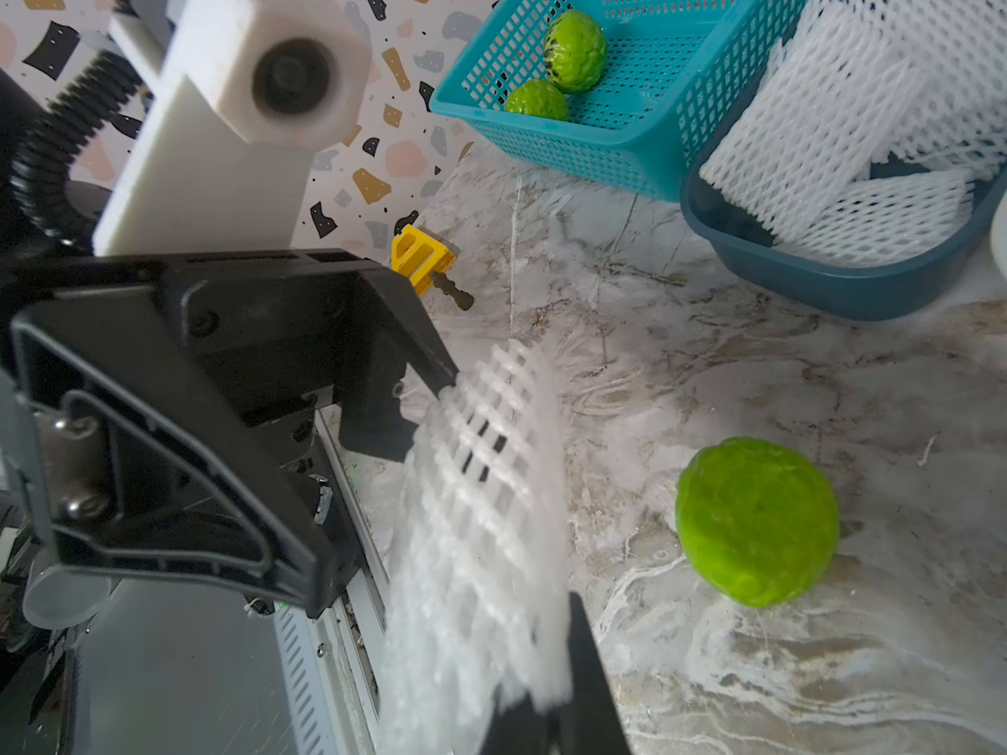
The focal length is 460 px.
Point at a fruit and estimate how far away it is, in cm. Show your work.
Location: (754, 508)
Edge pixels: (701, 575), (808, 462)
Apparent size = √((808 - 701)² + (575 - 462)²) = 156 px
Physical size ≈ 7.0 cm
Distance from the camera = focal length × physical size / apparent size = 460 × 7.0 / 156 = 20.6 cm
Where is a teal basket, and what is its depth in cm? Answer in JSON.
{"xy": [695, 7], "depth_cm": 48.2}
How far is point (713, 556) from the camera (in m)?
0.21
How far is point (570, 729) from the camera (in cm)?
6.2
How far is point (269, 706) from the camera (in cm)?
40.7
